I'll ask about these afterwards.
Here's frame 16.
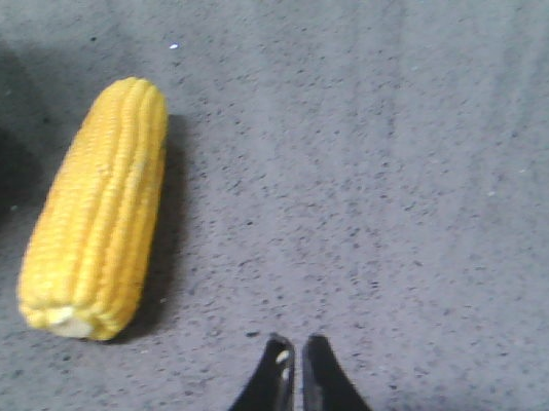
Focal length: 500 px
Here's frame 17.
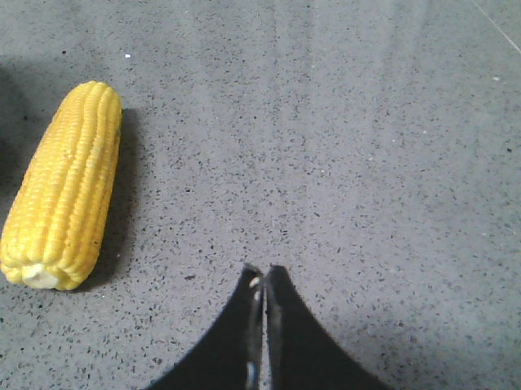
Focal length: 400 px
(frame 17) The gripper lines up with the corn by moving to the left.
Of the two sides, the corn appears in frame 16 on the left.
